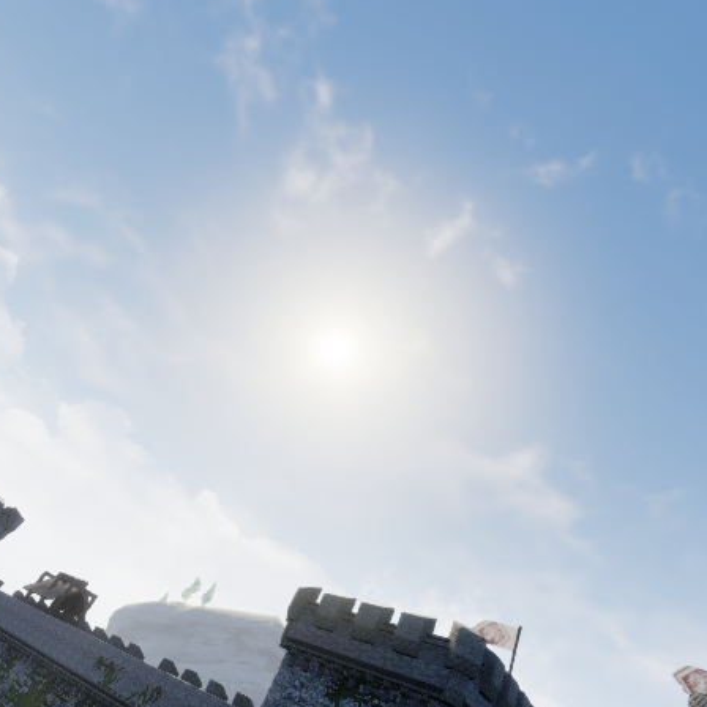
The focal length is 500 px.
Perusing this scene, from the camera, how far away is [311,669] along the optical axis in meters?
24.9

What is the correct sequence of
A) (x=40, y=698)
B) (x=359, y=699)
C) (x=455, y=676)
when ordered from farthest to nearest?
1. (x=40, y=698)
2. (x=359, y=699)
3. (x=455, y=676)

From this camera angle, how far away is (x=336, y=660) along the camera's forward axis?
79.6ft

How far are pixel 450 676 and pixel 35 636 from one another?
128 ft

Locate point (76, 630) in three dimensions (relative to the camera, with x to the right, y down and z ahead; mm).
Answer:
(-22778, 23086, 39603)

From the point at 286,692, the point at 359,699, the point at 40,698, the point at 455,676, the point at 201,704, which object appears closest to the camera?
the point at 455,676

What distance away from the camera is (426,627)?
23.3 meters

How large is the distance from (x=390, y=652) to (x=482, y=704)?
16.1 ft

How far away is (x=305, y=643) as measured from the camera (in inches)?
1013

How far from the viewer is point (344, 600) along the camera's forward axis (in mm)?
26361

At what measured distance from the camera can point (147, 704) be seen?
30.9 meters

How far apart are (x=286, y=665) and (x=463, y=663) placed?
1014 centimetres

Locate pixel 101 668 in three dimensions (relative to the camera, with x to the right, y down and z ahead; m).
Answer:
(-18.54, 23.46, 35.15)

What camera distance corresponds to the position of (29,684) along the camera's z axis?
125 feet

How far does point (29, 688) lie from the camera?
123 feet

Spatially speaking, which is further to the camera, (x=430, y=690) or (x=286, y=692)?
(x=286, y=692)

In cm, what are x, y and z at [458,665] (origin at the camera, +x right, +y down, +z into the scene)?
(474, 1412, 2123)

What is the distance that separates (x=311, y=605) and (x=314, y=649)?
2610mm

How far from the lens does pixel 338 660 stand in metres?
24.2

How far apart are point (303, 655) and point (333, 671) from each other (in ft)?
7.26

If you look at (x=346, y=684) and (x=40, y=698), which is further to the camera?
(x=40, y=698)

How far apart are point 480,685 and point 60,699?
106 ft

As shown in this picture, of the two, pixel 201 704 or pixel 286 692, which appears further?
pixel 201 704
